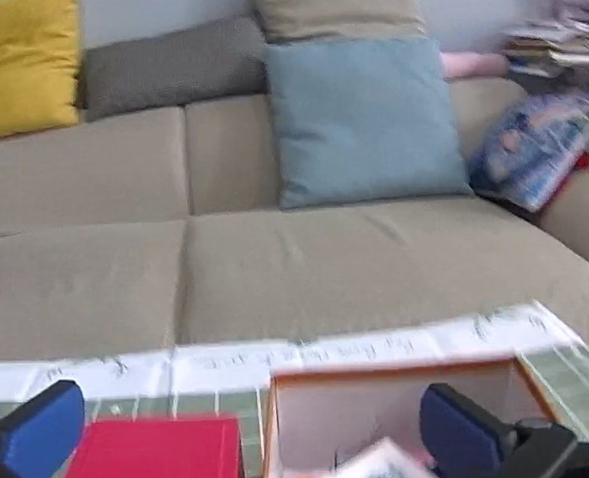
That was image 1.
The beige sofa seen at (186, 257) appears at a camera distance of 104.8 centimetres.
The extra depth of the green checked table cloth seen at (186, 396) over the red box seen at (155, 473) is 28.3 centimetres.
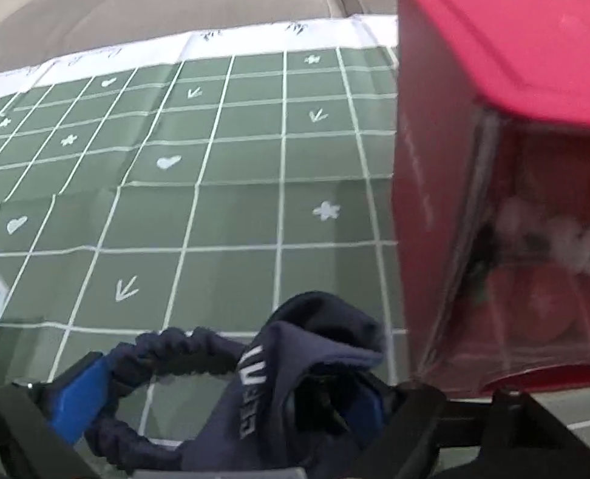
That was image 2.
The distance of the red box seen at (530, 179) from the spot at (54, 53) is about 56.3 centimetres.
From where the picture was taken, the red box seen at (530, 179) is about 9.4 centimetres away.
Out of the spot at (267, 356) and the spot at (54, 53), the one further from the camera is the spot at (54, 53).
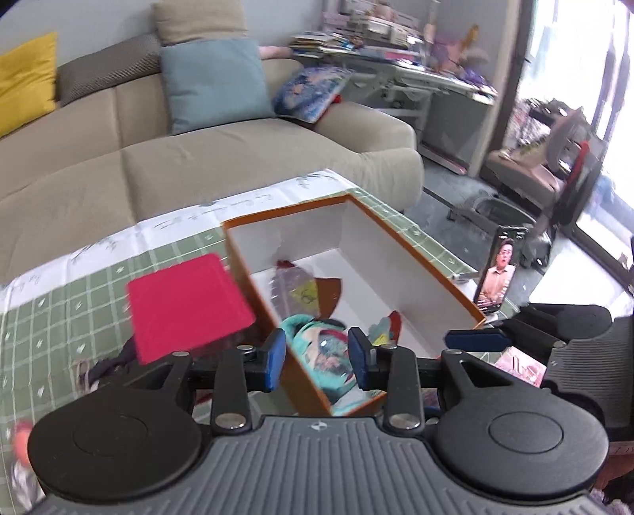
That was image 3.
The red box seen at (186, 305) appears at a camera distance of 26.8 centimetres.
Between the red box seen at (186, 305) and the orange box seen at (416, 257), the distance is 28.1 centimetres.
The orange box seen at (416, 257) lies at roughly 37.2 centimetres from the camera.
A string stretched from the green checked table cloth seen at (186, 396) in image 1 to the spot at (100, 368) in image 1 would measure 14.2 centimetres.
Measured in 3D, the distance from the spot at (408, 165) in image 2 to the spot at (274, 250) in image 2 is 7.5 centimetres.
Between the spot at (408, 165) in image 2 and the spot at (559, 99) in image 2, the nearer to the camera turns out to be the spot at (559, 99) in image 2.
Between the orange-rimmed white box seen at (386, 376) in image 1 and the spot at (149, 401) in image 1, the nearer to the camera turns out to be the orange-rimmed white box seen at (386, 376) in image 1.
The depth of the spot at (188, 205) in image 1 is 136.3 centimetres.
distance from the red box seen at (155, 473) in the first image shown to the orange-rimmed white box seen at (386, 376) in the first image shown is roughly 20.3 centimetres
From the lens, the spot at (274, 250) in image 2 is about 21.2 centimetres away.
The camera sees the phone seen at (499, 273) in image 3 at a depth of 38.7 centimetres.
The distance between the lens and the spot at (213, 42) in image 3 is 90.7 centimetres.
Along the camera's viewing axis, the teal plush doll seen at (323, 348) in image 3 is 34.5 centimetres out.
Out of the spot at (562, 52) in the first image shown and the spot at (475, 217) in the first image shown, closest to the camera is the spot at (475, 217) in the first image shown.
